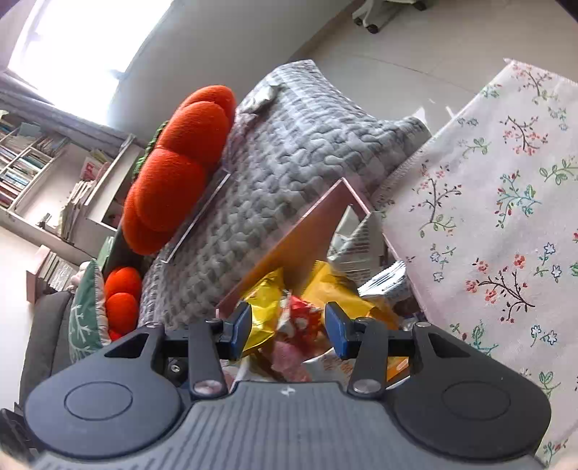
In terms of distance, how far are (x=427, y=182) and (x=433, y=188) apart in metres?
0.012

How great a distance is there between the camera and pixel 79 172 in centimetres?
162.0

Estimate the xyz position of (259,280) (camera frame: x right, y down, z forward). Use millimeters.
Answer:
(-33, 43, 329)

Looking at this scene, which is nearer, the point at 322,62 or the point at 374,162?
the point at 374,162

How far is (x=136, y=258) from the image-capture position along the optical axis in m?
0.740

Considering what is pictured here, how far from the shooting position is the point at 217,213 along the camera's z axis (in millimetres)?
409

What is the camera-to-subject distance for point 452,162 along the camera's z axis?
0.219 m

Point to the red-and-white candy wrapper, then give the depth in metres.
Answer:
[302, 318], 0.197 metres

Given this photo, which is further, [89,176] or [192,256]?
[89,176]

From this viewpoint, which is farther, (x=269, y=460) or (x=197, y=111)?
(x=197, y=111)

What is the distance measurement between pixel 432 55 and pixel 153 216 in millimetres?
1088

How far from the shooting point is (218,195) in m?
0.440

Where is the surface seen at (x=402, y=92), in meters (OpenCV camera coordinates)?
(0.421, -0.555, 0.790)

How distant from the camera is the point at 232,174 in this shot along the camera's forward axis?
0.436m

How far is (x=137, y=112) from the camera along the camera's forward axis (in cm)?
163.6

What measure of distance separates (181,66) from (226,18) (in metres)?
0.482

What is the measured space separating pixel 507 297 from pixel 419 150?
6.92 inches

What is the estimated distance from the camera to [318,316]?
7.66 inches
